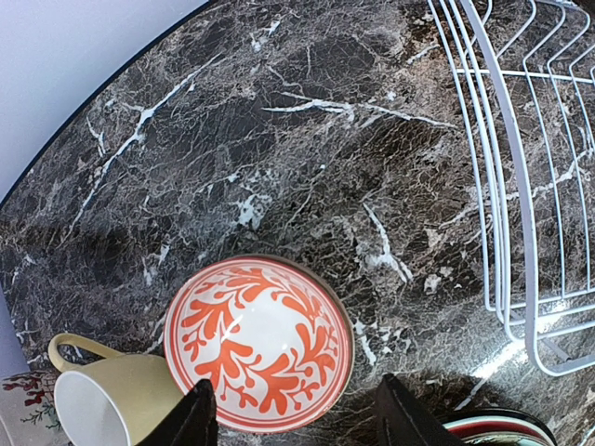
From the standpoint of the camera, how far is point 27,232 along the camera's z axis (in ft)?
1.080

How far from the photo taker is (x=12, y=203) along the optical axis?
0.345 meters

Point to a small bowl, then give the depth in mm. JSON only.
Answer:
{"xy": [258, 345], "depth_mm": 223}

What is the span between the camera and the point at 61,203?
1.040ft

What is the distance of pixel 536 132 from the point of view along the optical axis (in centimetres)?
22.1

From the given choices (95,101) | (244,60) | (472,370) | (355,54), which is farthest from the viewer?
(95,101)

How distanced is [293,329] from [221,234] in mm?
103

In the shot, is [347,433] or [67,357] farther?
[67,357]

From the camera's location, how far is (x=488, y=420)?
16.5cm

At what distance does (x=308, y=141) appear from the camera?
0.862ft

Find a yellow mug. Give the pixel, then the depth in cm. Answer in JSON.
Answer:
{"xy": [112, 400], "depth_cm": 16.4}

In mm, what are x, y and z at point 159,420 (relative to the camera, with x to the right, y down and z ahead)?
(-99, 149, 197)

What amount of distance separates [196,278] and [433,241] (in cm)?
17.7

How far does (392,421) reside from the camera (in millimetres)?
64

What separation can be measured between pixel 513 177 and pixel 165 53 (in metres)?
0.376

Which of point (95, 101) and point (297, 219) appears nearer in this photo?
point (297, 219)

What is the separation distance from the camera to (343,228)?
0.818 feet

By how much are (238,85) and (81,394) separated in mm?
304

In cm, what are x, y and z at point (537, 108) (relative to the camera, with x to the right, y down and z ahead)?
(23.3, -10.9, 22.3)
